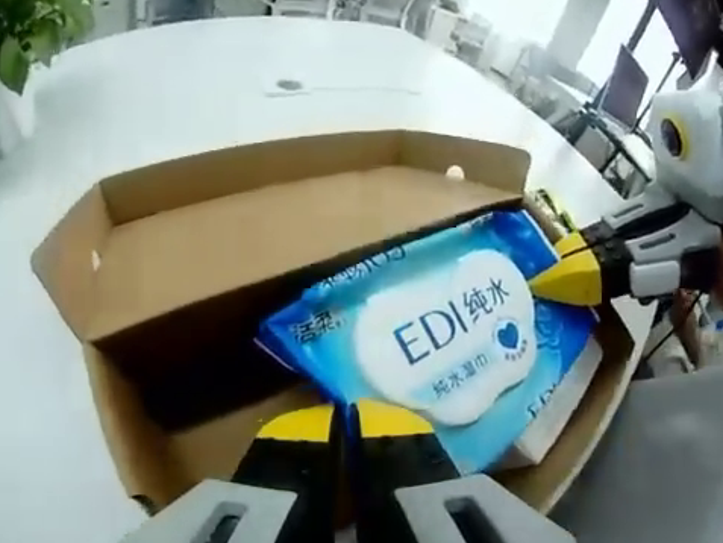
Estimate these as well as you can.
Hey, which is nearer the camera, the spot at pixel (388, 208) or the spot at pixel (344, 73)?
The spot at pixel (388, 208)
please estimate depth for the spot at pixel (596, 254)
Approx. 6 inches
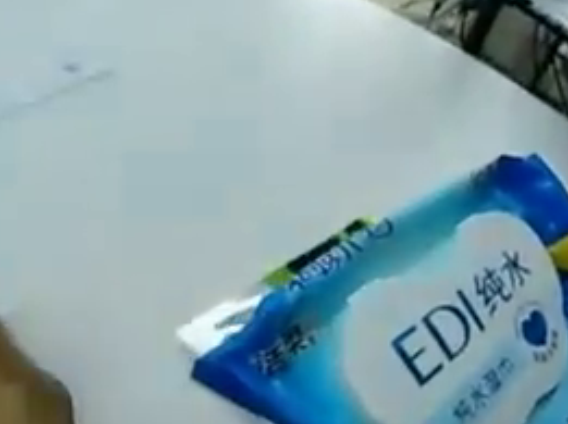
Hey, which is nearer the camera, the spot at pixel (547, 179) or the spot at pixel (388, 161)?
The spot at pixel (547, 179)
please estimate depth for the spot at pixel (373, 96)
Approx. 18 inches
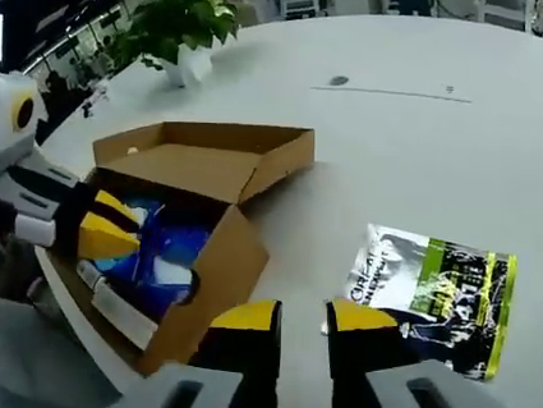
Hey, which is nearer the camera, the spot at pixel (380, 195) or the spot at pixel (459, 320)?
The spot at pixel (459, 320)
please estimate depth for the spot at pixel (458, 343)
Approx. 6 inches
